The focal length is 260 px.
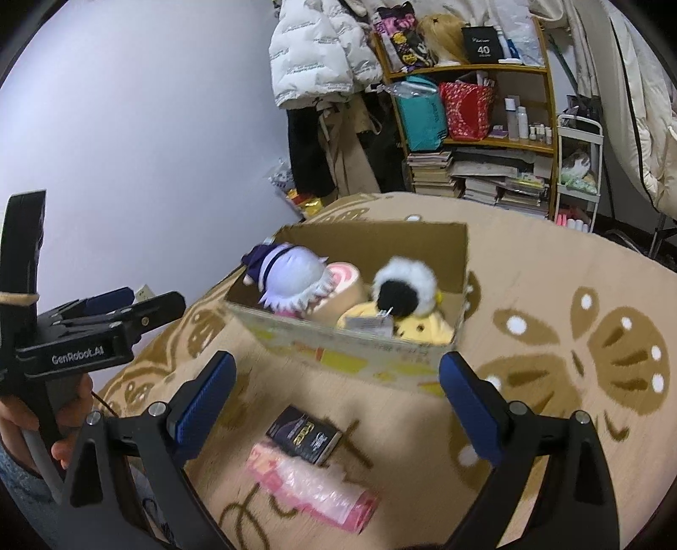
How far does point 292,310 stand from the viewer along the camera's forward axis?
9.79 inches

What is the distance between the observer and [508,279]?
1.012ft

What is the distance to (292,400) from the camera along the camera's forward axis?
280 millimetres

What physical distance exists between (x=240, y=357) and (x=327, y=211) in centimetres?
44.9

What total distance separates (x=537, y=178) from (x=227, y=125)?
141.7cm

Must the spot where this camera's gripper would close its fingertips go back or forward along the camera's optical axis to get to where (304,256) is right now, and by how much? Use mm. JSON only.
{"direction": "forward", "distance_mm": 131}

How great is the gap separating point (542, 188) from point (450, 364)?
3.686 ft

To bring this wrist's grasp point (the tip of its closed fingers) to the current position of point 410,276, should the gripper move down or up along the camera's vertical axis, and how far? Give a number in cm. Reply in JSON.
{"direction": "up", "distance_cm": 4.1}

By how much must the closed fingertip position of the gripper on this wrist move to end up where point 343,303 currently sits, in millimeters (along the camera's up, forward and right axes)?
(12, 150, 5)

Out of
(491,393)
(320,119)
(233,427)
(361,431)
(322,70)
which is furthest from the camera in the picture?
(320,119)

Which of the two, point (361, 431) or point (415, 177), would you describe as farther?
point (415, 177)

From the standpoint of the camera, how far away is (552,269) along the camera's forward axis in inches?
11.49

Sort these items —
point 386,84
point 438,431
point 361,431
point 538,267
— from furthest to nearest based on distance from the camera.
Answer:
point 386,84, point 538,267, point 361,431, point 438,431

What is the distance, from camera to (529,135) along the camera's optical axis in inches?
28.75

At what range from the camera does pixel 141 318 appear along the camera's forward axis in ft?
0.391

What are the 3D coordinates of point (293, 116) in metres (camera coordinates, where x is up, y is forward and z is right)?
(0.733, 0.994, -0.200)

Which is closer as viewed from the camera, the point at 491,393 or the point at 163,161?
the point at 491,393

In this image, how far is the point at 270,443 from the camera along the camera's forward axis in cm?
22.6

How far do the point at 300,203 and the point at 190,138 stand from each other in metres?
0.643

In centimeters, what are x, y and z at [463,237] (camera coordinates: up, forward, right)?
(4.5, 24.6, 13.0)

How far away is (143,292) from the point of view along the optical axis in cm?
96.7

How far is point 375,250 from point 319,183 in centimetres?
95.8

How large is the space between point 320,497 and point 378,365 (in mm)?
135

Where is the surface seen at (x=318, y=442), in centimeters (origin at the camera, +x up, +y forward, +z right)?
(-15.5, 21.6, -1.9)

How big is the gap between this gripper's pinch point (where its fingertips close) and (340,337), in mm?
75

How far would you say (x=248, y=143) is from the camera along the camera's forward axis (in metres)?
1.113
